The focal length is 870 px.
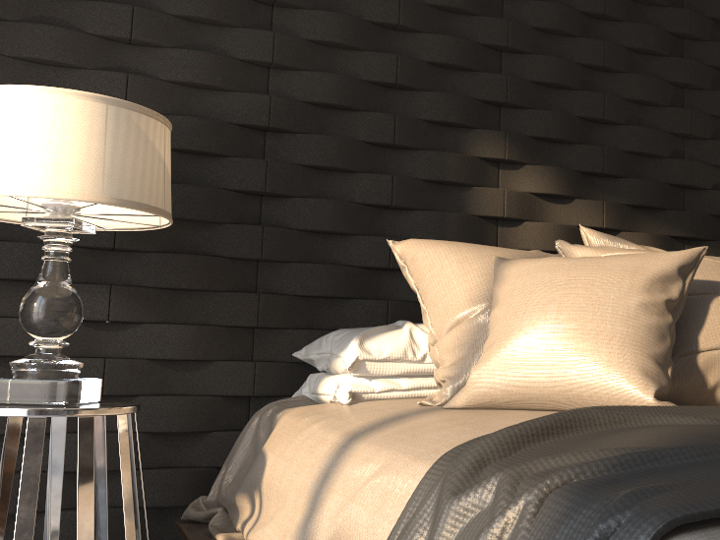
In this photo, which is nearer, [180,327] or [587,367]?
[587,367]

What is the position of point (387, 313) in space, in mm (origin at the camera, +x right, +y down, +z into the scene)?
(86, 135, 2716)

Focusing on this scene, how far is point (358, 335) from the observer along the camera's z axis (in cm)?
226

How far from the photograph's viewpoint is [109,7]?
2.54 m

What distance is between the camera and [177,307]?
2562mm

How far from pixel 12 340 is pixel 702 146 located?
2444mm

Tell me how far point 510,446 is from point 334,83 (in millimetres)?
1753

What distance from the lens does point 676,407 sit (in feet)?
4.77

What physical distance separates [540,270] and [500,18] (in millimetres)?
1388

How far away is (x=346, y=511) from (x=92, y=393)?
0.74 meters

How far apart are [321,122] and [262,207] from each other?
1.07ft

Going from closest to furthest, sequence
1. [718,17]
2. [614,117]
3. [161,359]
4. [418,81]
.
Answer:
[161,359] < [418,81] < [614,117] < [718,17]

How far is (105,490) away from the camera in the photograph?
2133 mm

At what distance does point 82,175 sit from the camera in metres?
1.81

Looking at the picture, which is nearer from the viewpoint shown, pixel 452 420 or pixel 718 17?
pixel 452 420

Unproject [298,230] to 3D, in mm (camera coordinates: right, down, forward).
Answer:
(-182, -120, 2675)

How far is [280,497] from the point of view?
6.35 feet

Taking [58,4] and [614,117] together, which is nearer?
[58,4]

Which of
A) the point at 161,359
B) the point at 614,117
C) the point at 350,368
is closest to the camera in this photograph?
the point at 350,368

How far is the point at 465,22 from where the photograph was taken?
9.58 ft

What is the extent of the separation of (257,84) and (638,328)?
148cm

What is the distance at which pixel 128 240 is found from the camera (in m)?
2.50

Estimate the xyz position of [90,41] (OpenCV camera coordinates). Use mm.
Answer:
(-742, -639, 2532)
